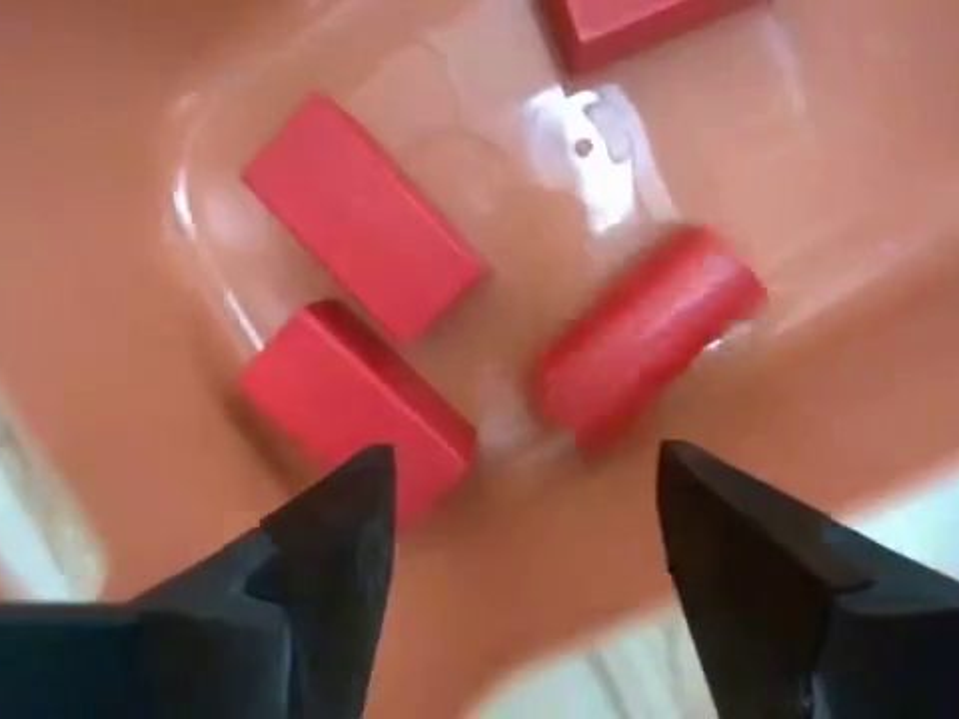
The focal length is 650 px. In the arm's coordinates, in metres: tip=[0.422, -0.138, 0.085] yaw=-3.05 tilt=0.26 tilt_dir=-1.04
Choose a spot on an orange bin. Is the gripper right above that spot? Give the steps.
Orange bin: at (40, 222)
Spot straight below the gripper: (521, 395)
Offset right in the picture ≈ -0.115 m
Offset up in the picture ≈ 0.046 m
Picture right, in the arm's axes = (cos(yaw), sin(yaw)) = (cos(-3.05), sin(-3.05)) = (-0.996, -0.091)
Picture up, in the arm's axes = (-sin(yaw), cos(yaw)) = (0.091, -0.996)
Move = offset right * picture right + offset up * picture up = -0.115 * (-0.996, -0.091) + 0.046 * (0.091, -0.996) = (0.119, -0.035) m
Goal = tip + move = (0.422, -0.138) + (0.119, -0.035) = (0.541, -0.173) m
Distance to move = sqrt(0.119^2 + (-0.035)^2) = 0.124 m
Lined up (within 0.02 m)? 0.124 >= 0.02, so no
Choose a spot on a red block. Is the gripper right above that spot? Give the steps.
Red block: at (324, 178)
Spot straight below the gripper: (521, 395)
Offset right in the picture ≈ -0.048 m
Offset up in the picture ≈ 0.057 m
Picture right, in the arm's axes = (cos(yaw), sin(yaw)) = (cos(-3.05), sin(-3.05)) = (-0.996, -0.091)
Picture up, in the arm's axes = (-sin(yaw), cos(yaw)) = (0.091, -0.996)
Move = offset right * picture right + offset up * picture up = -0.048 * (-0.996, -0.091) + 0.057 * (0.091, -0.996) = (0.053, -0.052) m
Goal = tip + move = (0.422, -0.138) + (0.053, -0.052) = (0.475, -0.190) m
Distance to move = sqrt(0.053^2 + (-0.052)^2) = 0.074 m
Lined up (within 0.02 m)? 0.074 >= 0.02, so no
